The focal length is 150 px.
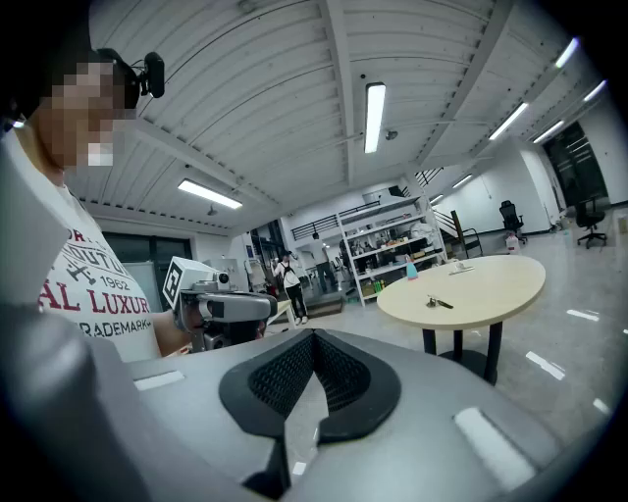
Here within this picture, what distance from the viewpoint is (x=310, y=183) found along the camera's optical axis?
3.16 metres

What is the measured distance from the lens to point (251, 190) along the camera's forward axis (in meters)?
2.59

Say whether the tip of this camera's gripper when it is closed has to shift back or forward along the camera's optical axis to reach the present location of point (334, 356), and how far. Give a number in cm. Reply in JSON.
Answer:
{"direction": "back", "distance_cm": 2.8}

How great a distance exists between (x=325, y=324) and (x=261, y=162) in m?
2.96

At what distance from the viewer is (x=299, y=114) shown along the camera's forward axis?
140.1cm

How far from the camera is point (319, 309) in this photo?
3.23 m

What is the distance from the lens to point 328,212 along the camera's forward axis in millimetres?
4633

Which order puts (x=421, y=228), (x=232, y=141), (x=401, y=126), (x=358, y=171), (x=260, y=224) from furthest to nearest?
(x=260, y=224), (x=358, y=171), (x=421, y=228), (x=401, y=126), (x=232, y=141)

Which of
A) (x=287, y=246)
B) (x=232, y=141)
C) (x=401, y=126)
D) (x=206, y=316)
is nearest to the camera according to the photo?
(x=206, y=316)

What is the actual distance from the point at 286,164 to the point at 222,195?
3.832ft

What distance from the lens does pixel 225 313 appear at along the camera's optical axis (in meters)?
0.15

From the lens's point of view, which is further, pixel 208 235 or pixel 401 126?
pixel 208 235

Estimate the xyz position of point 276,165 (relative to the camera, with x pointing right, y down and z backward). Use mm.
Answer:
(-643, -1424, -2222)

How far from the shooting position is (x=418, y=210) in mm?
2891

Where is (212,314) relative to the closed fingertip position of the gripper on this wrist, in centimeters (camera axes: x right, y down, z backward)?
(-11.5, 2.3, -4.1)

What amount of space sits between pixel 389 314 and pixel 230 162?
256.0cm

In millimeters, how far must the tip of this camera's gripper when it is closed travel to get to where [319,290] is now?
4606

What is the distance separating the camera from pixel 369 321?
6.989ft

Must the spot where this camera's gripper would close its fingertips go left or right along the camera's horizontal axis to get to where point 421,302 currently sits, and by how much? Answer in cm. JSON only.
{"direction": "right", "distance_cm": 51.8}

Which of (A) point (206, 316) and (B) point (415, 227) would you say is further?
(B) point (415, 227)

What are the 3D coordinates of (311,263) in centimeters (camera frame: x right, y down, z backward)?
(-11.1, 41.3, -484.0)

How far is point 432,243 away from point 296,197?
128.73 inches

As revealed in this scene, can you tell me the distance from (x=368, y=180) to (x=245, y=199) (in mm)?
2811

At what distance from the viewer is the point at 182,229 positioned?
2.66 metres

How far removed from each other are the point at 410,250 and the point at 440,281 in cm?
255.6

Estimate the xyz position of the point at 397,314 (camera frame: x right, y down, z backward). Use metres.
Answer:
(0.373, 0.286, -0.586)
